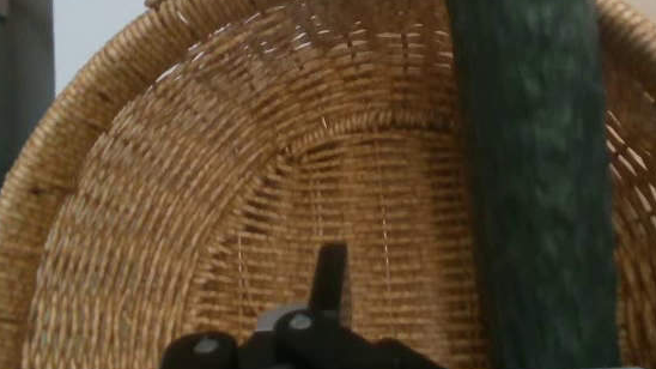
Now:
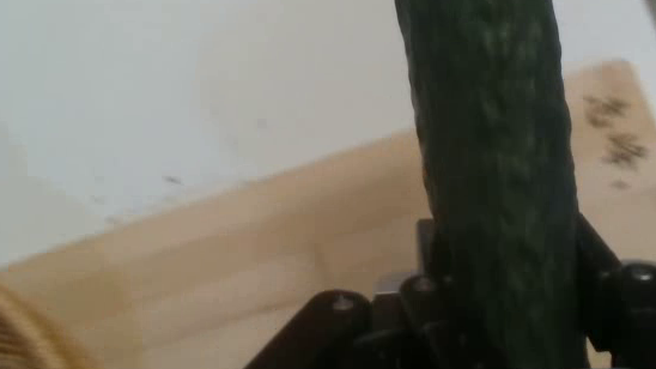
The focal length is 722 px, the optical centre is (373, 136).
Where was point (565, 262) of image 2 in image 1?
moved
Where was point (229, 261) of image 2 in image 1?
out of view
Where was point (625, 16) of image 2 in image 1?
out of view
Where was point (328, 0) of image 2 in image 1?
out of view
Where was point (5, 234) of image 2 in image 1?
out of view
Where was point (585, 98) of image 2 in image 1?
out of view
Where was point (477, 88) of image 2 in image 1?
moved
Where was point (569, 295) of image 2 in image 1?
moved
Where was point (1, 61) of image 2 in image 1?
out of view
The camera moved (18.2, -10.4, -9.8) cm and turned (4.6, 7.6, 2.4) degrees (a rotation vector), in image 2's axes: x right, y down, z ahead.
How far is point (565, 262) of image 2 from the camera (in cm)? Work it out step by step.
Match in image 1: it moved, so can't triangulate
Estimated depth ≈ 14.7 cm
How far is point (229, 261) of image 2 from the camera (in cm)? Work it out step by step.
Match in image 1: out of view, so can't triangulate
Estimated depth ≈ 38.9 cm
